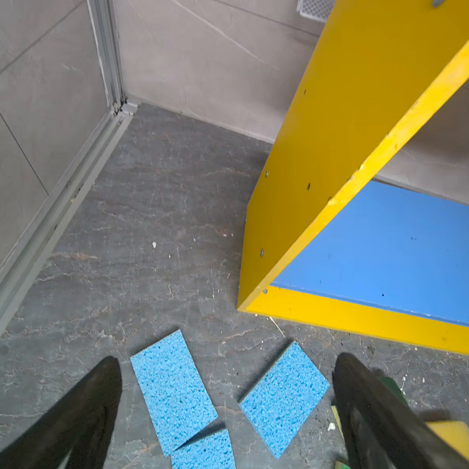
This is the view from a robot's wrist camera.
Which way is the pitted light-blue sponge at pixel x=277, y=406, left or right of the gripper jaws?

right

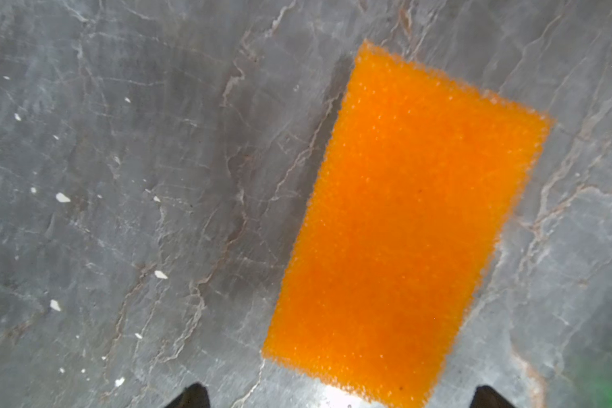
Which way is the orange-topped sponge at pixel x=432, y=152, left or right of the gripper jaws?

right

